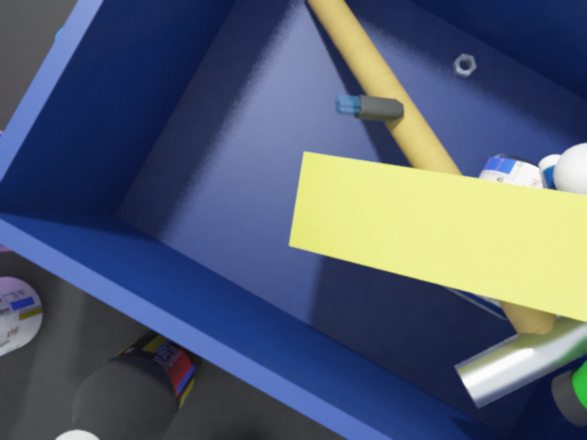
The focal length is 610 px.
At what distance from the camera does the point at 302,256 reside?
511mm

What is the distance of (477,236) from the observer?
315 millimetres

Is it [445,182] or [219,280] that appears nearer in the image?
[445,182]

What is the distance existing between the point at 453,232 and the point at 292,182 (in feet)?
0.694

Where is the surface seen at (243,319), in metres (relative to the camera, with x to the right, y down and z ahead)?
(-0.031, 0.062, 0.380)

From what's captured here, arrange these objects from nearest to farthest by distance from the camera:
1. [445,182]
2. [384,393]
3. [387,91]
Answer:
[445,182] < [384,393] < [387,91]

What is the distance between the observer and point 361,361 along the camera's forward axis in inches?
18.67

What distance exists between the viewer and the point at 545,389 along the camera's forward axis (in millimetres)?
496

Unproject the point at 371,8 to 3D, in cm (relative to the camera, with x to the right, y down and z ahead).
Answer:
(6.5, -17.8, 51.2)

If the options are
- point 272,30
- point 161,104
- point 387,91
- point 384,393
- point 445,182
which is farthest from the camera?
point 272,30

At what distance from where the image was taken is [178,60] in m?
0.452

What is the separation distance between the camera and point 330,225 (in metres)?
0.361

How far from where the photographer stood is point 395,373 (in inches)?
20.12

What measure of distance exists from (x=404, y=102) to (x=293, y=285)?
0.179m

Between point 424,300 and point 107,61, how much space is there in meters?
0.316

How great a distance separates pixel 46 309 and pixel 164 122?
187 mm

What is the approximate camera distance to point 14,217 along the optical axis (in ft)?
1.021

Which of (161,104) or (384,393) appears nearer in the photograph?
(384,393)

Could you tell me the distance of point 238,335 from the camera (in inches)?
13.05

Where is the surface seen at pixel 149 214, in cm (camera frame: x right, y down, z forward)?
(-12.1, -0.5, 51.1)

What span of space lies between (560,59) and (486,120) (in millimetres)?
73

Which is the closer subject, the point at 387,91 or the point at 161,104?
the point at 387,91

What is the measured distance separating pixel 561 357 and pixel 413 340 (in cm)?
17.7
